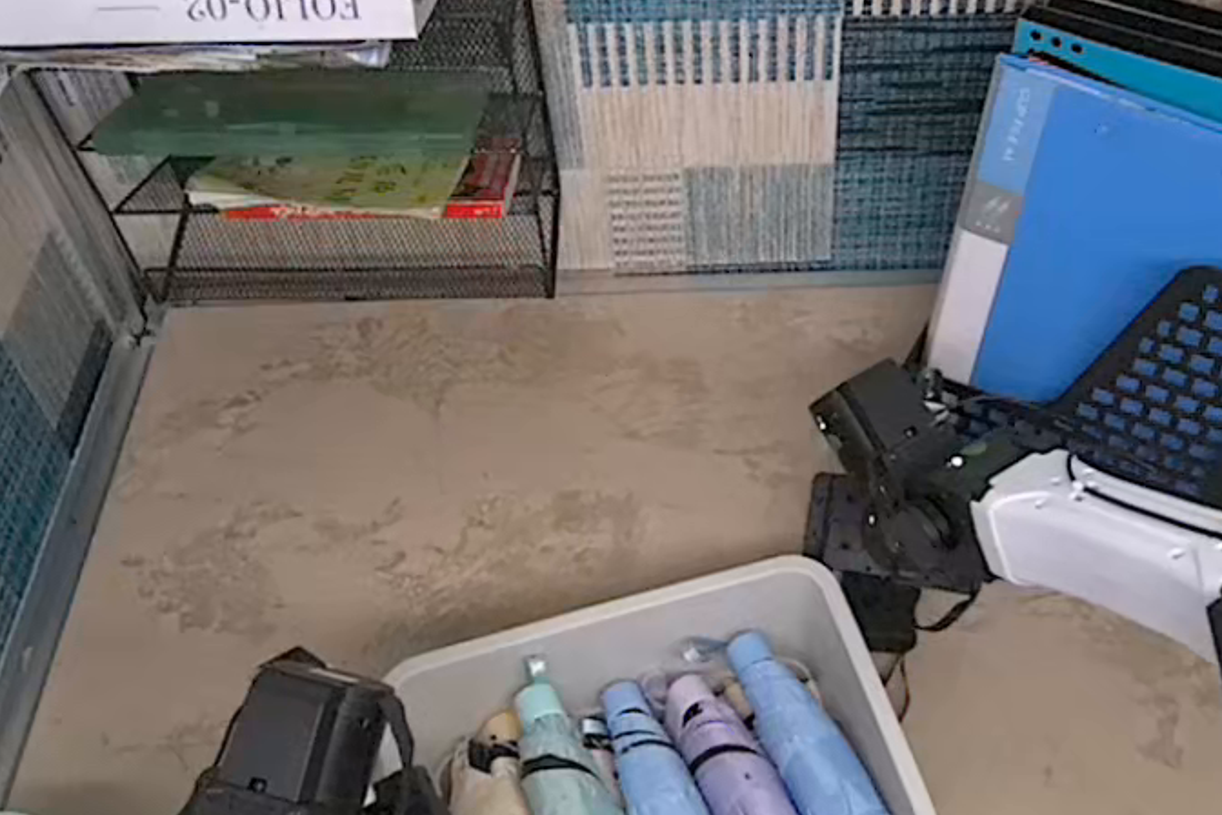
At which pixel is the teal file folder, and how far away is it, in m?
(1031, 37), 0.960 m
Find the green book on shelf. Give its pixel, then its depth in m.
(233, 133), 0.950 m
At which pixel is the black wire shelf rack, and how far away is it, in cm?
(420, 164), 104.3 cm
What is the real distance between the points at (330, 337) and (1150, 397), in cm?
68.8
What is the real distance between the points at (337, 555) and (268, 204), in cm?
27.5
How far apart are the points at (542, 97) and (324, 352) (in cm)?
30.0
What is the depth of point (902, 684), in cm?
96.9
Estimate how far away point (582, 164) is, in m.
1.17
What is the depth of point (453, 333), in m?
1.20
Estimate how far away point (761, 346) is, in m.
1.19
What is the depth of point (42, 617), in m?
1.07
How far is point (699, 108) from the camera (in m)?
1.13
